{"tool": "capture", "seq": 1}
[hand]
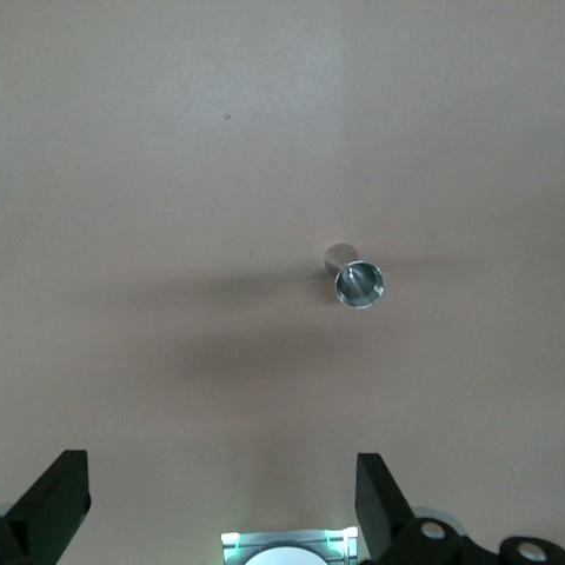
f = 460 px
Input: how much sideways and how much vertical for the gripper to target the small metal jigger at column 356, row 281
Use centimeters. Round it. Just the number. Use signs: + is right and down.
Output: [11, -4]
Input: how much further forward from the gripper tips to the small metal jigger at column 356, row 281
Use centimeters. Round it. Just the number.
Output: 31
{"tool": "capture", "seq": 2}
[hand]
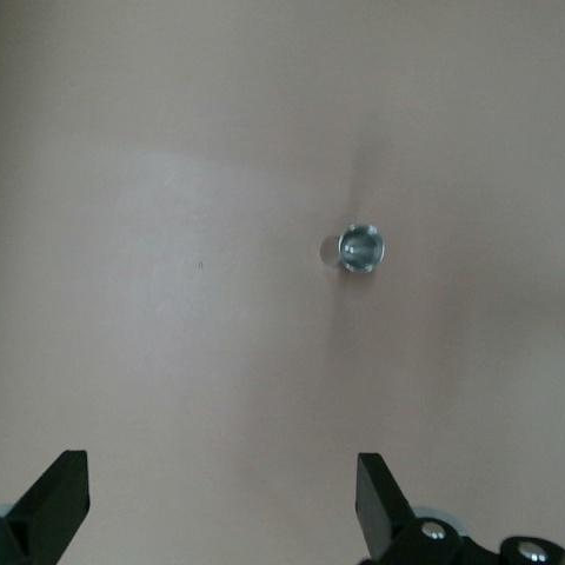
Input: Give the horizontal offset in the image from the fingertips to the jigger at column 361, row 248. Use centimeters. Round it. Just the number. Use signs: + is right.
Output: 15
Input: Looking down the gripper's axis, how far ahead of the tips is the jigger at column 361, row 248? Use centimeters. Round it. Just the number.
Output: 41
